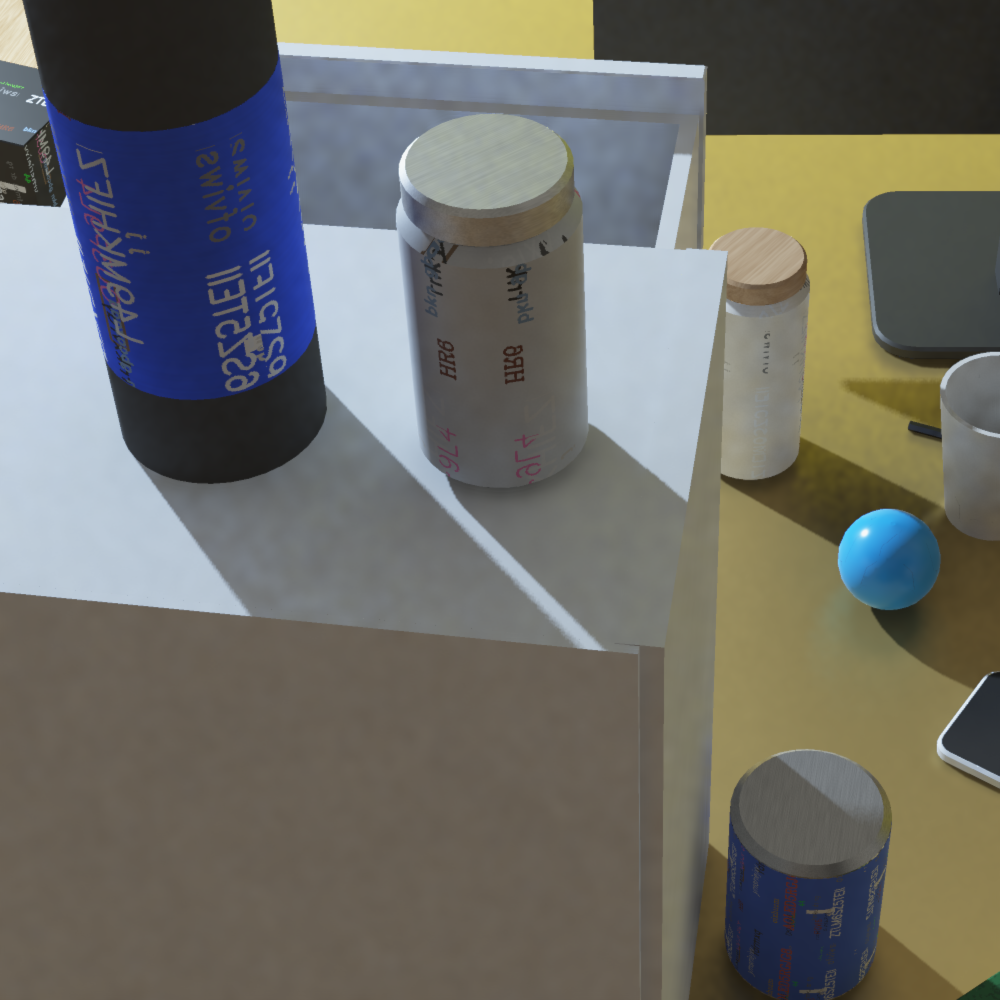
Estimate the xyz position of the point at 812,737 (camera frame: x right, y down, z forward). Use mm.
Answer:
(168, 128, 1164)

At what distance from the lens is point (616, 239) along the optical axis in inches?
40.61

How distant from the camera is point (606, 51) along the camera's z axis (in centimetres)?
132.8

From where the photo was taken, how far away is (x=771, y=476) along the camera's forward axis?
4.270 feet

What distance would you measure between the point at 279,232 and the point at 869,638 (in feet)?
1.949

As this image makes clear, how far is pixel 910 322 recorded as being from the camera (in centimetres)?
139.2

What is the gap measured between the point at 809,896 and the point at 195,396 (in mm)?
405

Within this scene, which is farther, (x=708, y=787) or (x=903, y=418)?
(x=903, y=418)

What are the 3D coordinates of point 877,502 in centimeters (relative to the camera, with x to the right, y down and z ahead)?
(22.5, 0.1, 129.0)

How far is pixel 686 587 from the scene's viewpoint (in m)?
0.782

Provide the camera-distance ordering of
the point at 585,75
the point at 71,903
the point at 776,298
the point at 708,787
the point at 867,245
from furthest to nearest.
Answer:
1. the point at 867,245
2. the point at 776,298
3. the point at 708,787
4. the point at 585,75
5. the point at 71,903

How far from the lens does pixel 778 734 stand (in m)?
1.167

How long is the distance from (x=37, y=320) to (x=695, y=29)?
0.600 metres

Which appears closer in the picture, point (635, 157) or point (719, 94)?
point (635, 157)

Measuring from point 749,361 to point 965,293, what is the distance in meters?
0.243

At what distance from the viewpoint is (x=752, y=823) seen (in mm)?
989

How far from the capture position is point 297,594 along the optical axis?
28.68 inches
